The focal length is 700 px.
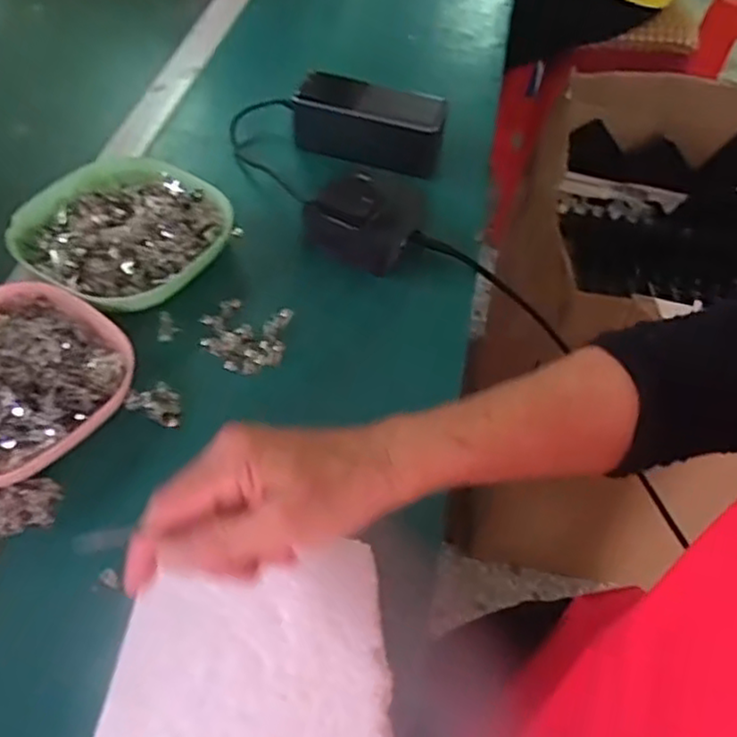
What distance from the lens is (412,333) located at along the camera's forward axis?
516 millimetres

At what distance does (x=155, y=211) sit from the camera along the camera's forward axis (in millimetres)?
519

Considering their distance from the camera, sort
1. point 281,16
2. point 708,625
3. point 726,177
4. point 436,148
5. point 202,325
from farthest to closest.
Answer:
point 726,177
point 281,16
point 436,148
point 202,325
point 708,625

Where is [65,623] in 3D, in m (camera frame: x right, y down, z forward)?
(-0.167, 0.141, 0.384)

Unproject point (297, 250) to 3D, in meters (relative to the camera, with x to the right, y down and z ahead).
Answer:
(-0.055, -0.091, 0.538)

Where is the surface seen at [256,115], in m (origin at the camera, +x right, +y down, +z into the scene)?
(-0.102, -0.231, 0.634)

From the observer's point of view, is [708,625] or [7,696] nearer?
[708,625]

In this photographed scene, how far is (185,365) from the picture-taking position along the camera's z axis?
0.466 meters

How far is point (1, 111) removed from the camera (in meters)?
0.815

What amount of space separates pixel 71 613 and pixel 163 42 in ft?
2.398

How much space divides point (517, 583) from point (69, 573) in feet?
2.918

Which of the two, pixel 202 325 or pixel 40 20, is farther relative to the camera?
pixel 40 20

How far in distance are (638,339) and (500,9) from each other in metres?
0.619

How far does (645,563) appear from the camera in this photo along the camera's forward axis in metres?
1.160

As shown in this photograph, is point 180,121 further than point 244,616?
Yes

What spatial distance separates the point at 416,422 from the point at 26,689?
24.6 centimetres

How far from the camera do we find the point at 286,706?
33.0 centimetres

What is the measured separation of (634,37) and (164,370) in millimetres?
1239

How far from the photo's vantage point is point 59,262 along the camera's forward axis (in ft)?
1.612

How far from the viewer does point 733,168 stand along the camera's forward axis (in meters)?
1.084

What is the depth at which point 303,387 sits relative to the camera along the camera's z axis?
47.9 cm

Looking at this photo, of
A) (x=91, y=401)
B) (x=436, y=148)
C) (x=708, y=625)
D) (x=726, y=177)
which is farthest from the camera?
(x=726, y=177)

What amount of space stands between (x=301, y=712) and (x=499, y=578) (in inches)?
34.27
